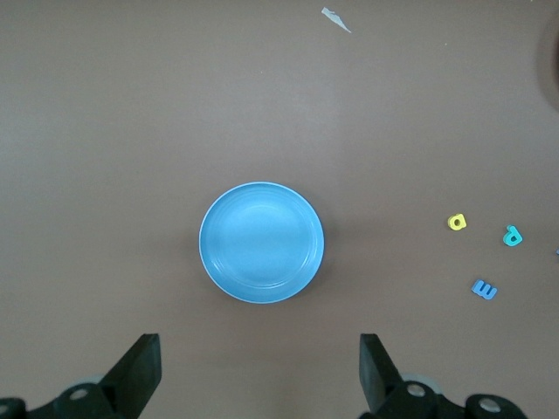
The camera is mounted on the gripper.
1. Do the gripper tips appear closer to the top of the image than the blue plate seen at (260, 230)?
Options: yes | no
no
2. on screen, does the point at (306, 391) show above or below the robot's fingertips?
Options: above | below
below
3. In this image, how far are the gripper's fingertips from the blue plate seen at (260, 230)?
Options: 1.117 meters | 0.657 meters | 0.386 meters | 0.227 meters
0.386 meters
